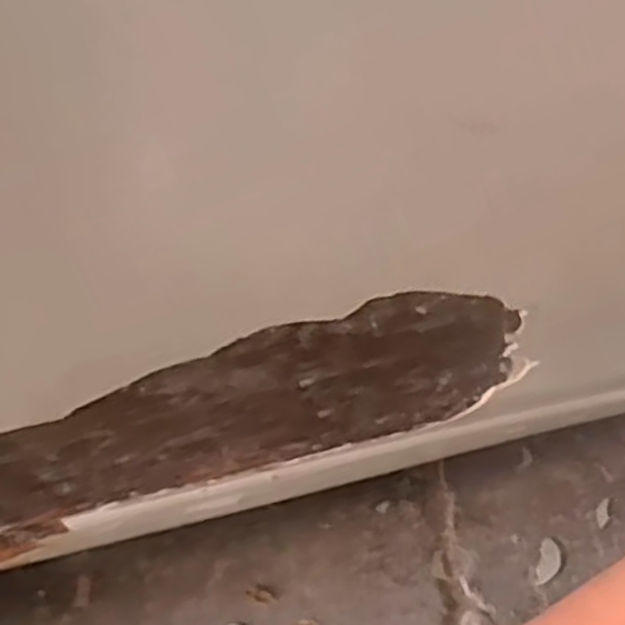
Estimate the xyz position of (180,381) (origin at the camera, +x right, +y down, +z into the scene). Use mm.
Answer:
(-46, 27, 328)

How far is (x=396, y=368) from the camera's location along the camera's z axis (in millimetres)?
353

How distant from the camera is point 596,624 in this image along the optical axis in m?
0.244

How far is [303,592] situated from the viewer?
70.1cm

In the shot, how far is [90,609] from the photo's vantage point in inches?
28.75

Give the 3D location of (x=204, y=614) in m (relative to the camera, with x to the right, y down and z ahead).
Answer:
(-0.085, 0.248, 0.708)

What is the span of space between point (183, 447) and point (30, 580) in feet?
1.422

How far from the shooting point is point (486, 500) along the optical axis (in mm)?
714

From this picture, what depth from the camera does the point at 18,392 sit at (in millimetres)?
686

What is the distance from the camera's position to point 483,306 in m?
0.317

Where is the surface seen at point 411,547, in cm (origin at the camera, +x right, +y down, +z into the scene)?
(8.3, 19.8, 70.4)

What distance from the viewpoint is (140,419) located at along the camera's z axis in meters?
0.345

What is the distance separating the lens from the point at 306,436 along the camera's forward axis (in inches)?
15.46
